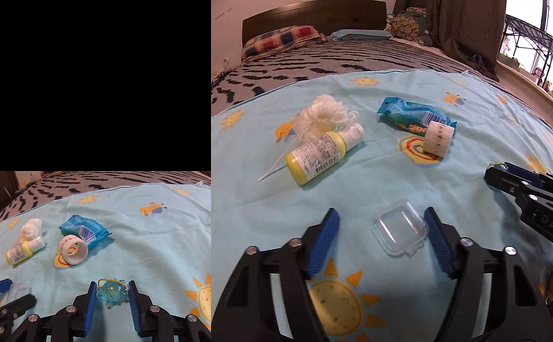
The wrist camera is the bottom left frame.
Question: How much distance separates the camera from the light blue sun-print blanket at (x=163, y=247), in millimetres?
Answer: 148 millimetres

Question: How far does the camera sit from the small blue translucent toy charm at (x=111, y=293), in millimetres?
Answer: 114 millimetres

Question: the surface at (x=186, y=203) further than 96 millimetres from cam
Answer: yes

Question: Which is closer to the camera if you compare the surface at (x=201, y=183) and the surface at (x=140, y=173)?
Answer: the surface at (x=201, y=183)

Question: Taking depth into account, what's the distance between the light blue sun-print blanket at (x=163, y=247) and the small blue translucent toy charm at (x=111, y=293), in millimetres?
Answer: 88 millimetres

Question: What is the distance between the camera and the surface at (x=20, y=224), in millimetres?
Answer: 327 millimetres

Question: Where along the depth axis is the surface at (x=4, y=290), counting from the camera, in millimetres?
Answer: 151 millimetres

